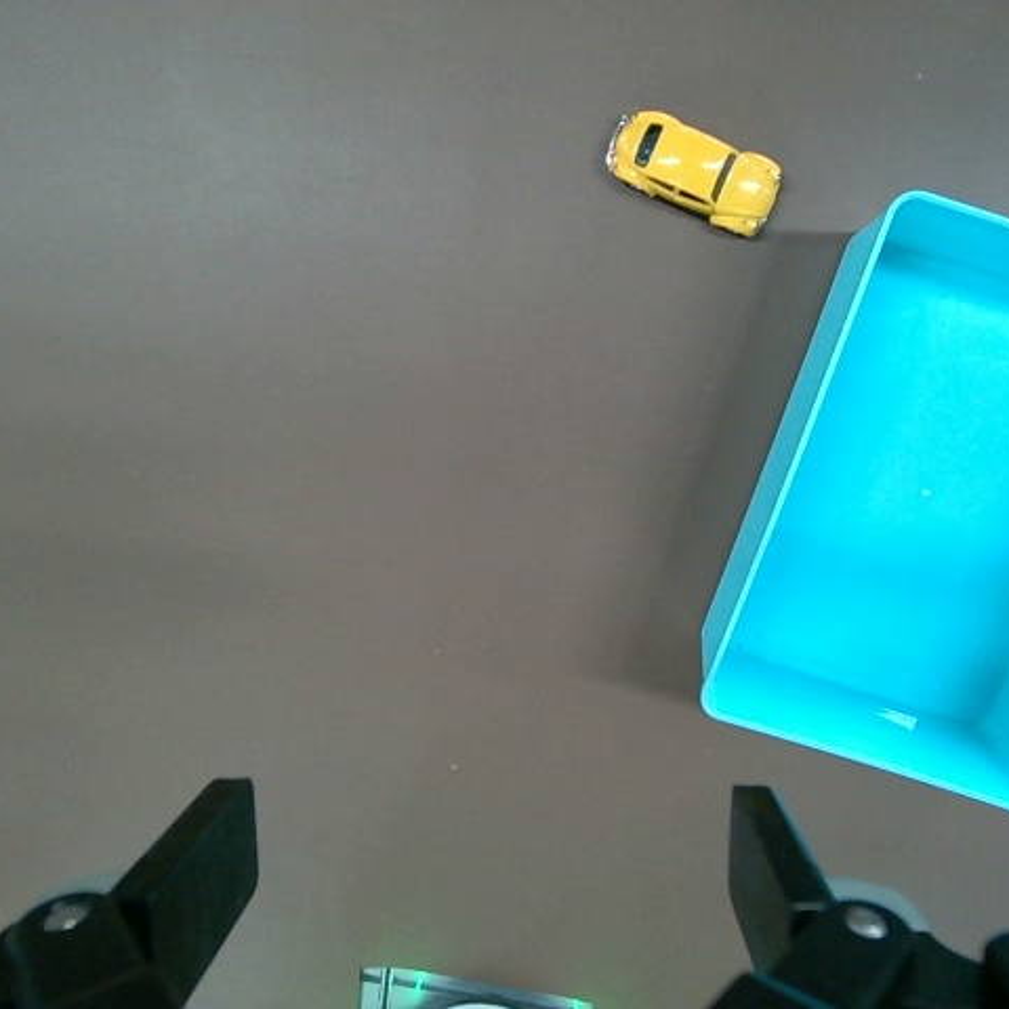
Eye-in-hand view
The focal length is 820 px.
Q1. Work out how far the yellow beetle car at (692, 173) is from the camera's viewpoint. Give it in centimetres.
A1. Roughly 50.2cm.

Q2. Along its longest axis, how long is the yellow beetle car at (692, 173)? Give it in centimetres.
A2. Roughly 10.9cm at its longest.

